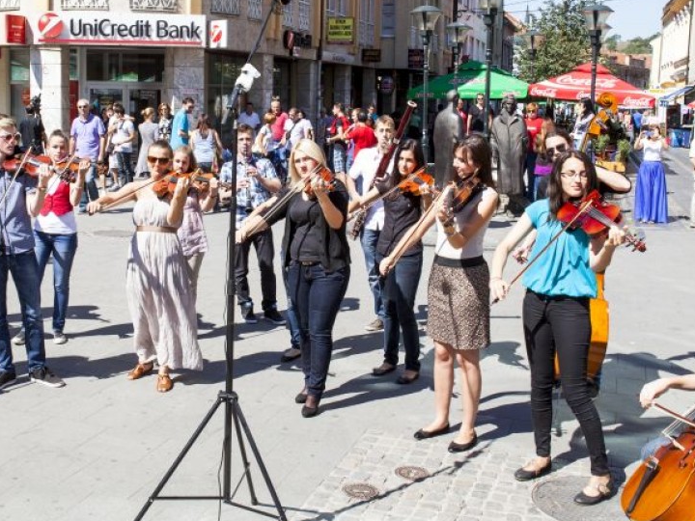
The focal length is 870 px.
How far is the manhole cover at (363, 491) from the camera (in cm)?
479.7
